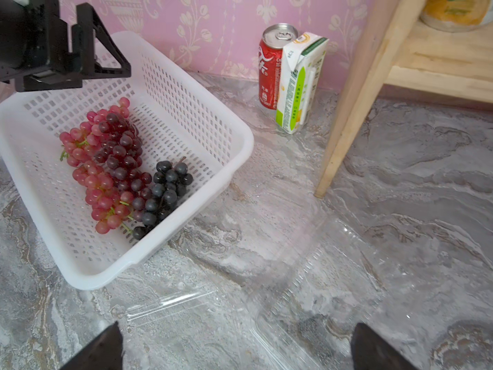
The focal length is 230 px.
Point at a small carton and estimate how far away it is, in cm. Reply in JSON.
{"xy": [303, 55], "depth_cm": 29.1}
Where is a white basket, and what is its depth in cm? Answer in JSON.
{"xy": [187, 125], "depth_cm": 41.1}
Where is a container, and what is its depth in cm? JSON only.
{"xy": [446, 15], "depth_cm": 16.6}
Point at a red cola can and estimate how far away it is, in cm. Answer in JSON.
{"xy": [280, 33], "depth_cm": 35.5}
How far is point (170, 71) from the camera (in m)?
0.364
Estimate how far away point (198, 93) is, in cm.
33.8
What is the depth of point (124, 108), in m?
0.447
